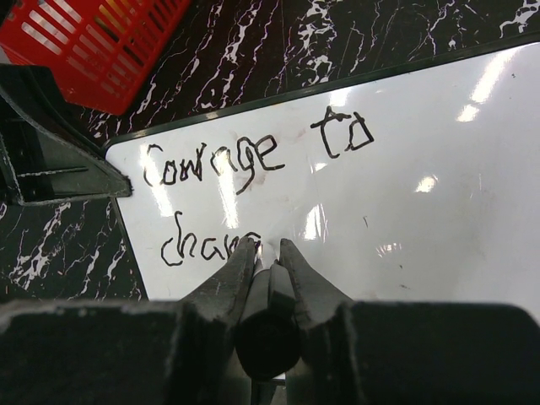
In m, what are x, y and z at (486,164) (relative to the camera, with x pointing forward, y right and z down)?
(0.174, 0.113, -0.022)

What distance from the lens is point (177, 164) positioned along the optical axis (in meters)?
0.233

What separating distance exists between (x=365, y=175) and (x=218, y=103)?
0.913 feet

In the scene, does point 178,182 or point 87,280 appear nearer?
point 178,182

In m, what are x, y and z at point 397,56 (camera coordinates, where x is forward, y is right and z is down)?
(0.348, 0.132, -0.159)

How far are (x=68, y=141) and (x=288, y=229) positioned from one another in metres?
0.173

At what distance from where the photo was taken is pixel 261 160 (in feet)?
0.699

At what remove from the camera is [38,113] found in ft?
0.772

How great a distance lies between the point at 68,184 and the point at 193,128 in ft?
0.371

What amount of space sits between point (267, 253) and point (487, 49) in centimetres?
16.9

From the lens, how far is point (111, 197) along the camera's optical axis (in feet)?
0.826

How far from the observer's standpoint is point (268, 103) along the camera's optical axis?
0.665 feet

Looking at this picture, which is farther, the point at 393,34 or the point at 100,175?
the point at 393,34

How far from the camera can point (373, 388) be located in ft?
0.114

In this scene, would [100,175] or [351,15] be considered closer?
[100,175]

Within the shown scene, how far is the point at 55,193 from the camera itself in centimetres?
25.6

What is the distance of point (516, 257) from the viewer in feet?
0.593
